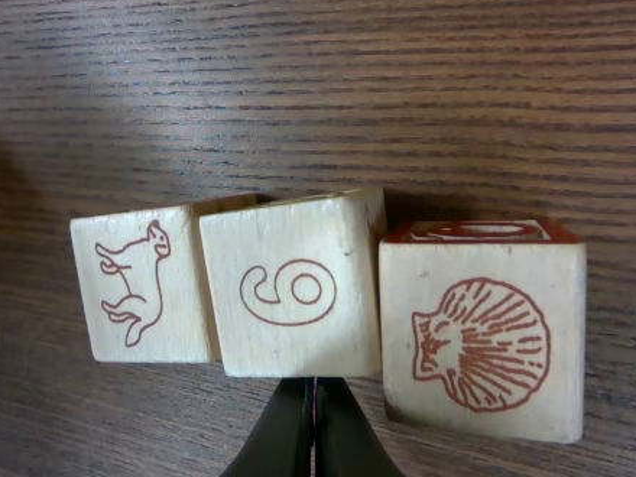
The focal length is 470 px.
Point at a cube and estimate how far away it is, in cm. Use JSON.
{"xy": [480, 279], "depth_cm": 6.8}
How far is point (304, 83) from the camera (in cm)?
10.5
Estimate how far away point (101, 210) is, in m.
0.127
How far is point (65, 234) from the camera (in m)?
0.133
